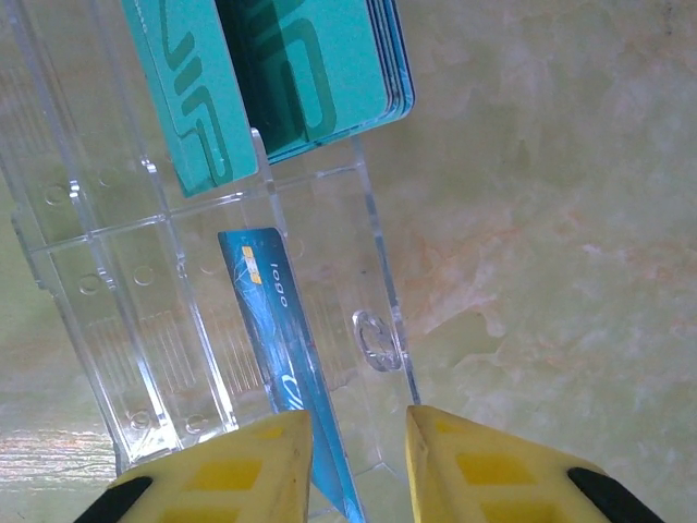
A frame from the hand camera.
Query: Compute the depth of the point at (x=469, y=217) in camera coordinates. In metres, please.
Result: ~0.221 metres.
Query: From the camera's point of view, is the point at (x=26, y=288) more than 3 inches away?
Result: Yes.
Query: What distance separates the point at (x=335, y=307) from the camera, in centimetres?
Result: ~20.4 centimetres.
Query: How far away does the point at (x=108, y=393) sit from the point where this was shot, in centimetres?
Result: ~17.8 centimetres.
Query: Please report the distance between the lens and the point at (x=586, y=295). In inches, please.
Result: ~9.9 inches.
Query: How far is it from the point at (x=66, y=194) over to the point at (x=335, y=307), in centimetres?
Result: ~12.1 centimetres.
